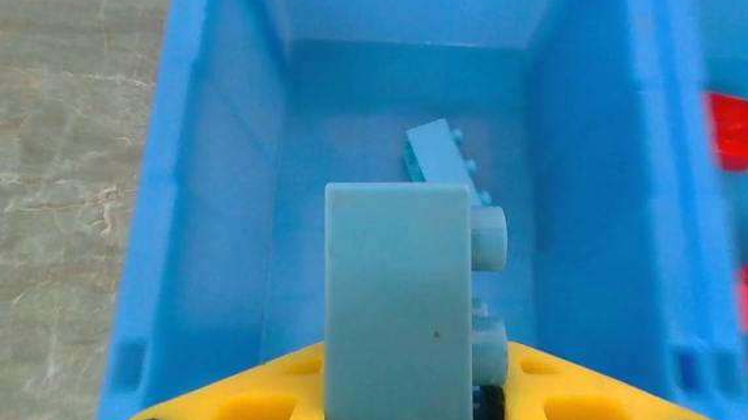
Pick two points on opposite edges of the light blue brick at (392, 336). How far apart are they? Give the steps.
Actual size ~ 2.0 cm
Opposite edges: (324, 336), (472, 336)
Size in the image = 472 - 324 = 148 px
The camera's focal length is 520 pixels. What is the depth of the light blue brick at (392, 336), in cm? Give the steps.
Distance from the camera = focal length * actual size / size in the image = 520 * 2.0 / 148 = 7.0 cm
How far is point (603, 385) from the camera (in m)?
0.073
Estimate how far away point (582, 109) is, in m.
0.196
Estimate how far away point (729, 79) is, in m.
0.279
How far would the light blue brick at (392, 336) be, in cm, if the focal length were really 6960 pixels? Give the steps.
Distance from the camera = focal length * actual size / size in the image = 6960 * 2.0 / 148 = 94.1 cm
